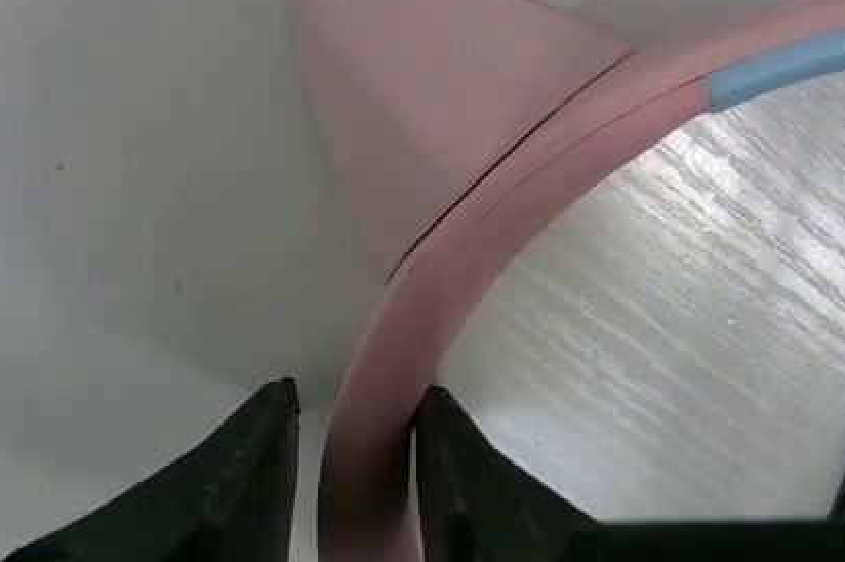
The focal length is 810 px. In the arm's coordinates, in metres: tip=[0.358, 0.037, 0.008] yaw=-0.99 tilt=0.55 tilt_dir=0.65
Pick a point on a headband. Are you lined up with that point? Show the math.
Headband: pixel (548, 181)
Where the gripper would land: (357, 392)
Gap right in the picture ≈ 0.029 m
Gap up in the picture ≈ 0.047 m
Picture right, in the arm's axes = (cos(yaw), sin(yaw)) = (cos(-0.99), sin(-0.99)) = (0.549, -0.836)
Picture up, in the arm's axes = (-sin(yaw), cos(yaw)) = (0.836, 0.549)
Move = gap right × picture right + gap up × picture up = 0.029 × (0.549, -0.836) + 0.047 × (0.836, 0.549) = (0.055, 0.002) m
Goal = tip + move = (0.358, 0.037) + (0.055, 0.002) = (0.413, 0.039) m
Distance to move = √(0.055² + 0.002²) = 0.055 m
Lined up (within 0.02 m)? 0.055 ≥ 0.02, so no
